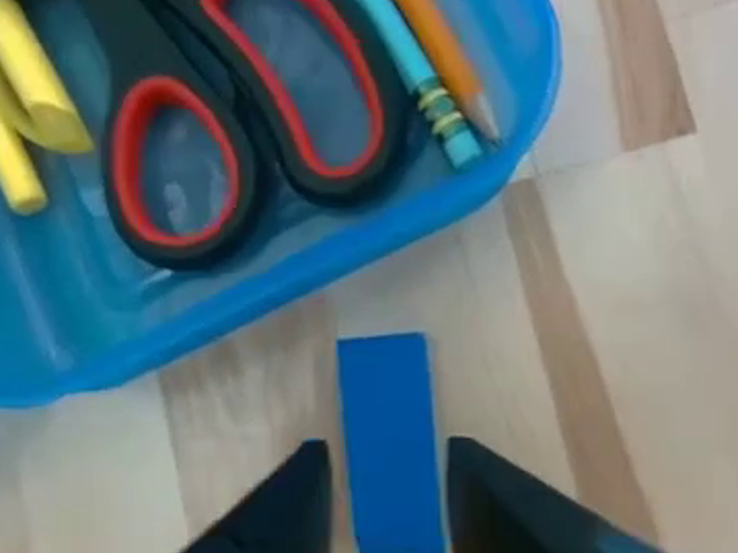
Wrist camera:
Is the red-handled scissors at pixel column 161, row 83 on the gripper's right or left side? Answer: left
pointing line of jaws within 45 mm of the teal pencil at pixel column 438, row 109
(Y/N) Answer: N
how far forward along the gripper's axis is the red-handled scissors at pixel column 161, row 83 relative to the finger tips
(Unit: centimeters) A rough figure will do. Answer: roughly 6 cm
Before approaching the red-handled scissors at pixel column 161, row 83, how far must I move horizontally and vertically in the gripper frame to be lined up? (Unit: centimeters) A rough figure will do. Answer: left 5 cm and up 6 cm
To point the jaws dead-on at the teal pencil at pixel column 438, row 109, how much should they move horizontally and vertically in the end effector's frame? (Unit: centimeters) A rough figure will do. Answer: right 1 cm and up 6 cm
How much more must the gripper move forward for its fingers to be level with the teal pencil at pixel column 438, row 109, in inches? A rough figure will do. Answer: roughly 2 in
